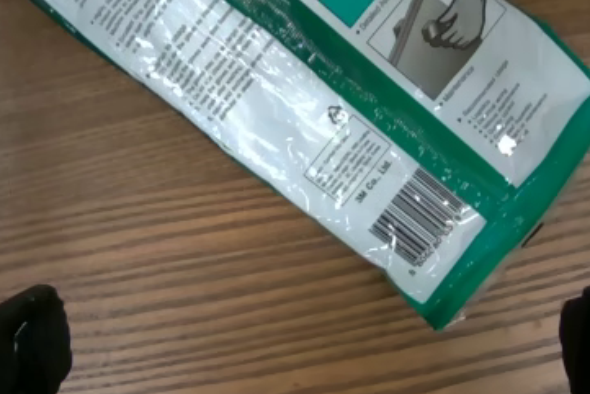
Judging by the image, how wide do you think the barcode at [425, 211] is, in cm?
3.4 centimetres
